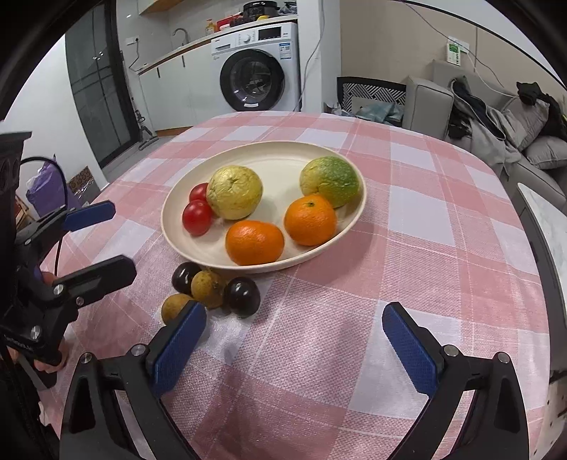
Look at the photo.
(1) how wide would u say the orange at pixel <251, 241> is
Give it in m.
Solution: It's about 0.028 metres across.
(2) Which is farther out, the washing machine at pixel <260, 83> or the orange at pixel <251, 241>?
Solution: The washing machine is deeper.
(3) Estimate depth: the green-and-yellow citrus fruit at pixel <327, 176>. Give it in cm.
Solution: The depth is 16.7 centimetres.
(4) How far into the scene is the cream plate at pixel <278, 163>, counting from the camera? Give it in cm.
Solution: Close to 25.6 centimetres.
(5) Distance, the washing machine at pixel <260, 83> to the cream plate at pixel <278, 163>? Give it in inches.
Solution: The distance is about 57.3 inches.
